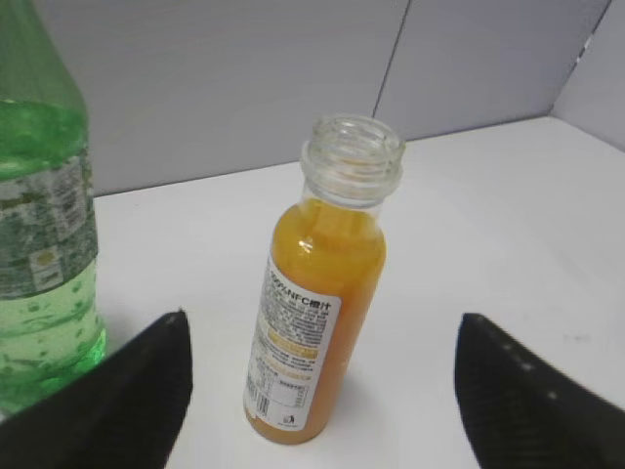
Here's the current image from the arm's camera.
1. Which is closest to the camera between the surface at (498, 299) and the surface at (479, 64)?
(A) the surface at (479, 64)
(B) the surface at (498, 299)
(B)
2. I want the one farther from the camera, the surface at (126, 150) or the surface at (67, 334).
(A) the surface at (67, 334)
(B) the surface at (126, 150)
(B)
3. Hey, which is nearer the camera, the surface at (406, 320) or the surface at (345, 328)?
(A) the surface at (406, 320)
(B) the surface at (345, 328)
(B)
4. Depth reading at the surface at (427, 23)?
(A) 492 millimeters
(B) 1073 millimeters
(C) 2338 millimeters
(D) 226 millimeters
(A)
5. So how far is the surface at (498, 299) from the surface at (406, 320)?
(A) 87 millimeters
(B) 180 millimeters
(A)
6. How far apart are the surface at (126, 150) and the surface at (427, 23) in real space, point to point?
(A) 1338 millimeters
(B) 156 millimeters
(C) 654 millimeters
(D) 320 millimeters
(D)
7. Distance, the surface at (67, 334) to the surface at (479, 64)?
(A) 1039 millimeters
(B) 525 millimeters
(B)
